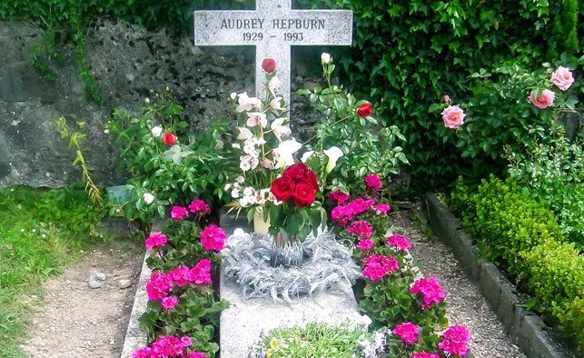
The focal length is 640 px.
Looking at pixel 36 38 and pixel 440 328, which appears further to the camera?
pixel 36 38

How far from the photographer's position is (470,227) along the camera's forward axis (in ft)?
13.9

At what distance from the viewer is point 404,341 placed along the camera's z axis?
2.91 meters

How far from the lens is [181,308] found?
314 cm

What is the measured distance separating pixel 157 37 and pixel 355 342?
276 centimetres

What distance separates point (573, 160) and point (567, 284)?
132 cm

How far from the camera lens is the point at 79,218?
4.48 m

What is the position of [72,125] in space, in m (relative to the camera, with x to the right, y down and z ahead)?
(-1.64, -0.40, 4.75)

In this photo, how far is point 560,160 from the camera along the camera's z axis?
13.5 ft

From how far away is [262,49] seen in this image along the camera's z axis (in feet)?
13.6

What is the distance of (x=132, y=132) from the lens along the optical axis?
4.42 m

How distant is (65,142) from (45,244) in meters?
0.95

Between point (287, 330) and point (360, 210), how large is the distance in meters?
1.27

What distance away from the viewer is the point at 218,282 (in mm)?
3672

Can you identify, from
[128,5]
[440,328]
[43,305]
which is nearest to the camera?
[440,328]

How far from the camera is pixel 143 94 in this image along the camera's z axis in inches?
184

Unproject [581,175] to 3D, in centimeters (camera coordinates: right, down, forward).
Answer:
(183, -2, 408)

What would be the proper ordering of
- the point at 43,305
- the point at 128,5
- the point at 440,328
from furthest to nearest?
the point at 128,5 → the point at 43,305 → the point at 440,328

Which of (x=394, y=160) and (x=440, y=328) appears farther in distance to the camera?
(x=394, y=160)

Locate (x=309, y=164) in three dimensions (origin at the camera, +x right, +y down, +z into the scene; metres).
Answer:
(0.10, -0.08, 3.57)

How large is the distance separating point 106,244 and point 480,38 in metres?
2.97

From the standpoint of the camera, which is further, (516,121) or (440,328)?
(516,121)

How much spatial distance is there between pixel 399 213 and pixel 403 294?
181cm
